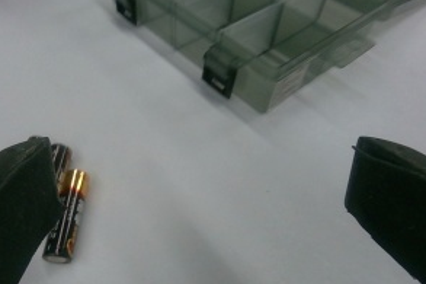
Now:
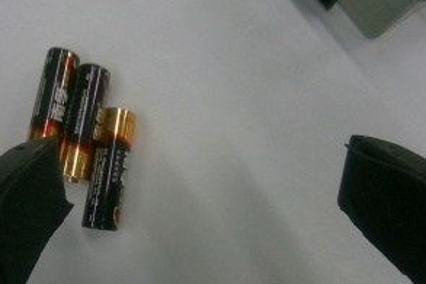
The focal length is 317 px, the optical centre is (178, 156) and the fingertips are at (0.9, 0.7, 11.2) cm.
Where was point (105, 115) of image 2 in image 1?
[65, 176]
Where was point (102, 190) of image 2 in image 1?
[59, 226]
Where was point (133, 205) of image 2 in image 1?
[86, 242]
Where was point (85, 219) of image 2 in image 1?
[45, 249]
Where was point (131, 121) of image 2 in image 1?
[86, 179]
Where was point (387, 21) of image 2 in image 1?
[266, 99]
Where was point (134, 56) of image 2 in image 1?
[91, 138]
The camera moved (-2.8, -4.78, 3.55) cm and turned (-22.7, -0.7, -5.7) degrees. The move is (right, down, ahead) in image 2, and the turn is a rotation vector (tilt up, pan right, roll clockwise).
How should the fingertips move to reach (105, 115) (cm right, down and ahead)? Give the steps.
In image 1: (65, 176)
Lens distortion: small
Corrected for the turn = (65, 176) rotated by (22.7, 0.7, 5.7) degrees = (67, 34)
Disparity in y = 34 − 115 = -81 px
Pixels from centre = 34 − 156 = -122 px
Depth = (focal length × move down − pixels from centre × move ahead) ÷ disparity = (317 × (-4.78) − (-122) × 3.55) ÷ (-81) = (-1515.26 − (-433.1)) ÷ (-81) = -1082.16 ÷ (-81) = 13.4 cm
Right of the camera = (x − centre x) × depth ÷ focal length = (105 − 178) × 13.4 ÷ 317 = -3.1 cm
Down from the camera = (y − centre y) × depth ÷ focal length = (115 − 156) × 13.4 ÷ 317 = -1.7 cm
Offset = (right, down, depth) − fingertips = (-3.1, -1.7, 13.4) − (0.9, 0.7, 11.2) = (-4.0, -2.4, 2.2) cm
If I closed now, would that point be between the fingertips? no
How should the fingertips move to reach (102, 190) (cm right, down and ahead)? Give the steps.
In image 1: (59, 226)
Lens distortion: small
Corrected for the turn = (59, 226) rotated by (22.7, 0.7, 5.7) degrees = (63, 87)
Disparity in y = 87 − 190 = -103 px
Pixels from centre = 87 − 156 = -69 px
Depth = (focal length × move down − pixels from centre × move ahead) ÷ disparity = (317 × (-4.78) − (-69) × 3.55) ÷ (-103) = (-1515.26 − (-244.95)) ÷ (-103) = -1270.31 ÷ (-103) = 12.3 cm
Right of the camera = (x − centre x) × depth ÷ focal length = (102 − 178) × 12.3 ÷ 317 = -2.9 cm
Down from the camera = (y − centre y) × depth ÷ focal length = (190 − 156) × 12.3 ÷ 317 = 1.3 cm
Offset = (right, down, depth) − fingertips = (-2.9, 1.3, 12.3) − (0.9, 0.7, 11.2) = (-3.8, 0.6, 1.1) cm
If I closed now, would that point be between the fingertips? maybe
